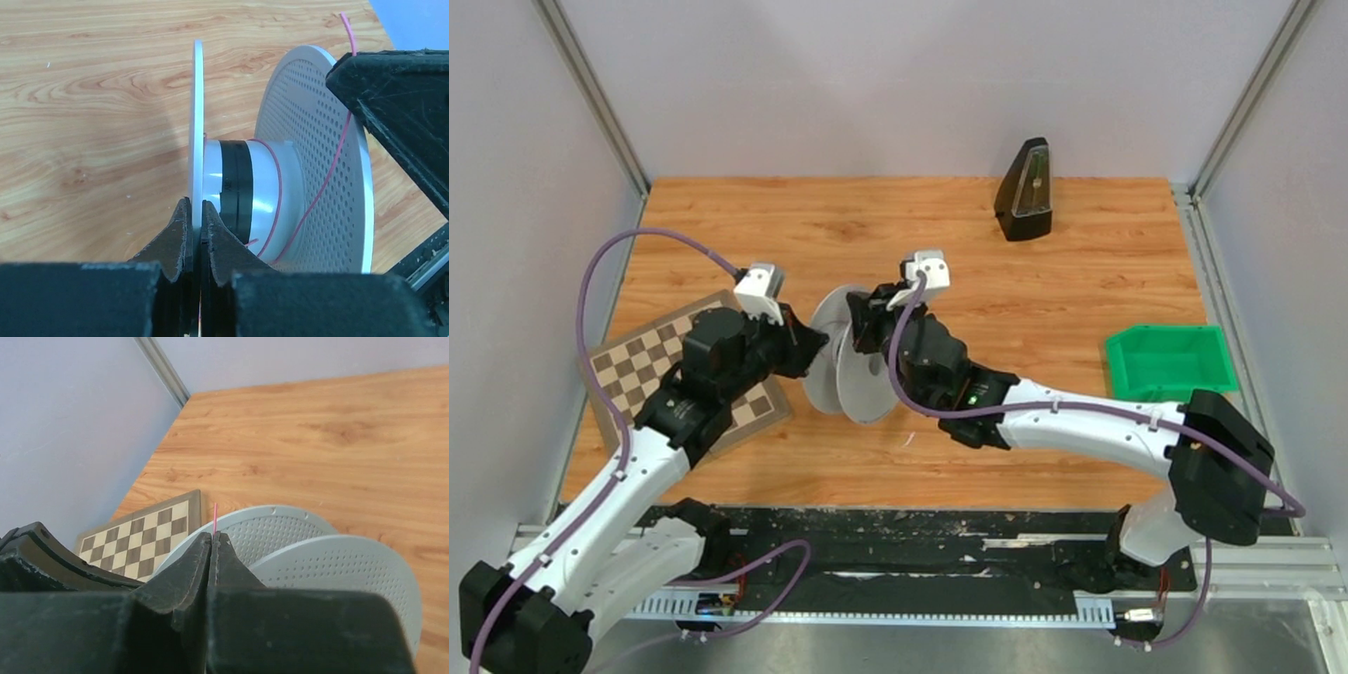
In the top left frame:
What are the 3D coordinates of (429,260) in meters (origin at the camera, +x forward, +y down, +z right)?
(0.525, 0.153, 0.339)

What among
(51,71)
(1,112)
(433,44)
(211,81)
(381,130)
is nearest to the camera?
(381,130)

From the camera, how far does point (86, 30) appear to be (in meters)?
0.361

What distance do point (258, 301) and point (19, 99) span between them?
359 millimetres

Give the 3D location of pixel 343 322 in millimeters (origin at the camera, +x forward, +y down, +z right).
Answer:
(31, 16, 12)

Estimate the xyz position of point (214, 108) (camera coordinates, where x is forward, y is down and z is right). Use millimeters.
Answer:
(413, -80, -15)

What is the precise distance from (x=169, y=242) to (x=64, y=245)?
0.797 ft

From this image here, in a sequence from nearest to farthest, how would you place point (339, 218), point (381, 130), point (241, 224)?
point (381, 130) < point (339, 218) < point (241, 224)

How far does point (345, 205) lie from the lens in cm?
12.9

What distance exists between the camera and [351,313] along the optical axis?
3.2 cm

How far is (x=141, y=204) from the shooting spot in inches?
12.98

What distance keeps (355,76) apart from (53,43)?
1.164 feet

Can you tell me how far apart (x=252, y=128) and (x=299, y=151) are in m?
0.257

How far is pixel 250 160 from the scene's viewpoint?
0.183 metres

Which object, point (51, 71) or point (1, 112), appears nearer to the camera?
point (1, 112)

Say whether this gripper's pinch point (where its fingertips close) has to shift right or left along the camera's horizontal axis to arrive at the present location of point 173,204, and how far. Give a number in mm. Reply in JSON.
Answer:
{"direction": "left", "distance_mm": 46}

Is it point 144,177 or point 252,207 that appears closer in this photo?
point 252,207

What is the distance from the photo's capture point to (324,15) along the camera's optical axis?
1.970ft

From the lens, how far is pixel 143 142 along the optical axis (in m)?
0.352

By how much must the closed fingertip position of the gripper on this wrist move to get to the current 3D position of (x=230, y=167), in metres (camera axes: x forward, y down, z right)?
(0.028, -0.019, 0.017)

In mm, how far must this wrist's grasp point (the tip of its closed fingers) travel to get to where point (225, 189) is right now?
27

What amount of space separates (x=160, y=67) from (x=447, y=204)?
0.360 m

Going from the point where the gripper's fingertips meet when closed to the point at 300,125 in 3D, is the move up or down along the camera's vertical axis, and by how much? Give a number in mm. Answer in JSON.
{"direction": "up", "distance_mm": 44}

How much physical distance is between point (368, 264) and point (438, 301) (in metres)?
0.489

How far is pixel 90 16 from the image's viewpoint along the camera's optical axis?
1.211ft

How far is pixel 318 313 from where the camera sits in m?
0.032

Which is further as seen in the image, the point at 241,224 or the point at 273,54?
the point at 273,54
